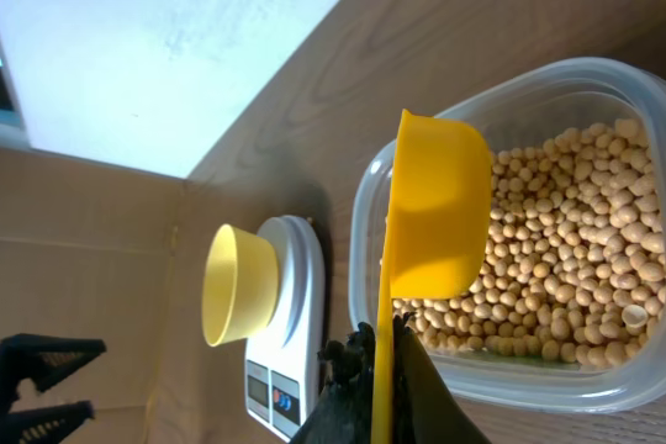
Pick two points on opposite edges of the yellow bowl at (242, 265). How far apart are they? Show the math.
True size ≈ 9.9 cm
Edge pixels: (235, 339), (245, 232)
Size in the image = √((245 - 235)² + (339 - 232)²) = 107 px
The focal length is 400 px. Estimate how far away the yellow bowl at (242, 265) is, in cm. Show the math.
Depth = focal length · true size / size in the image = 400 · 9.9 / 107 = 37.0 cm
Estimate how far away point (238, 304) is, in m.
0.351
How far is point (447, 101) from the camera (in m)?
0.293
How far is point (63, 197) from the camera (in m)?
0.975
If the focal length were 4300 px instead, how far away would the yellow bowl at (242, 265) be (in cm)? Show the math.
Depth = focal length · true size / size in the image = 4300 · 9.9 / 107 = 397.9 cm
